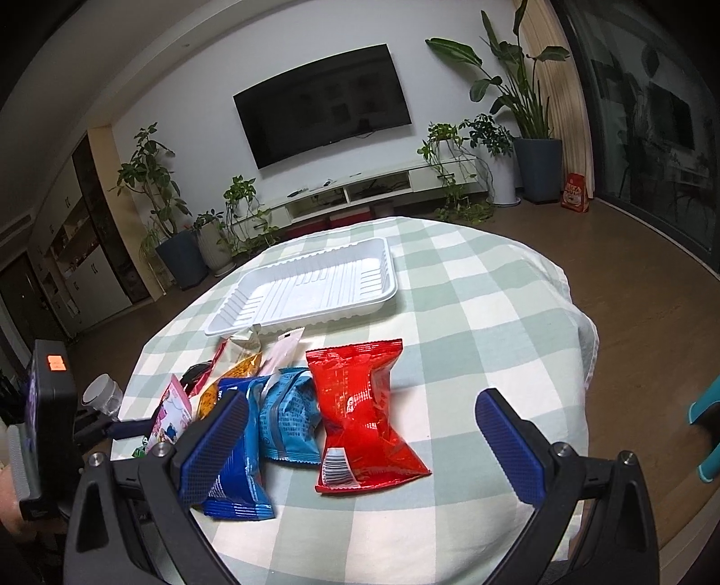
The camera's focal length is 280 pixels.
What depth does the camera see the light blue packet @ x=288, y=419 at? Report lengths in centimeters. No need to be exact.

18

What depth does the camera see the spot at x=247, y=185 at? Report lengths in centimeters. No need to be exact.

198

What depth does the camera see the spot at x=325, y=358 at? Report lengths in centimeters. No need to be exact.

21

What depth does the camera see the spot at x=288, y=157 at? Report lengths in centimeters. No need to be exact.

198

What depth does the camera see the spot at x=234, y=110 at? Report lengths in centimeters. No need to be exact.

171

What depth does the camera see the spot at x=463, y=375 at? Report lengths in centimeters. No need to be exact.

21

